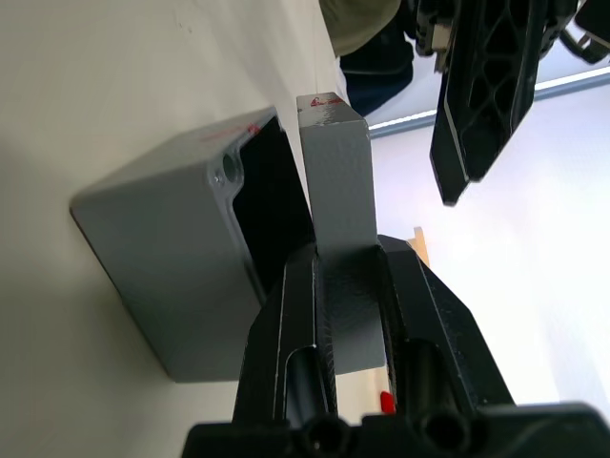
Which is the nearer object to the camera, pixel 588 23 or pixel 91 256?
pixel 91 256

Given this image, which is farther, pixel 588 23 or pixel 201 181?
pixel 588 23

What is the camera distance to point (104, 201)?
3.65 inches

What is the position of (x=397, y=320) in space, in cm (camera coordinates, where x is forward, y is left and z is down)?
(6.6, -1.6, 1.7)

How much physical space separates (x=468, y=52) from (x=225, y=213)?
0.098 metres

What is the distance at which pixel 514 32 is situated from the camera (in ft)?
0.392

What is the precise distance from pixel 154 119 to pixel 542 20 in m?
0.134

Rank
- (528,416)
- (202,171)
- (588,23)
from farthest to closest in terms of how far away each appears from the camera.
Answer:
(588,23), (202,171), (528,416)

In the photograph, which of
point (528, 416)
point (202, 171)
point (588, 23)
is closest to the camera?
point (528, 416)

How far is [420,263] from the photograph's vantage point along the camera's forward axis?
79 mm

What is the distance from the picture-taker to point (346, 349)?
101 millimetres

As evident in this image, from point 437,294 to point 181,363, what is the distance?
82 millimetres

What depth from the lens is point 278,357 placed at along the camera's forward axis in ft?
0.207

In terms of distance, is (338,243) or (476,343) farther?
(338,243)

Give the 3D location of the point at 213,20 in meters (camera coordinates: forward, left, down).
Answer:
(0.192, 0.049, -0.107)

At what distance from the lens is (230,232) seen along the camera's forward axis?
0.304ft

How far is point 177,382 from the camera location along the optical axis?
0.117m

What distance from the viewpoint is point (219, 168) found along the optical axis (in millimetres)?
91

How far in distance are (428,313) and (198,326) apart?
2.68 inches

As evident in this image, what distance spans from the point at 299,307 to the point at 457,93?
0.096m

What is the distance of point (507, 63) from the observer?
0.119 m

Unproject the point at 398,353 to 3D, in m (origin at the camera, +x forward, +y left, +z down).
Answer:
(0.064, -0.016, 0.022)

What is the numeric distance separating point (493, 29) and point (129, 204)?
0.125 m
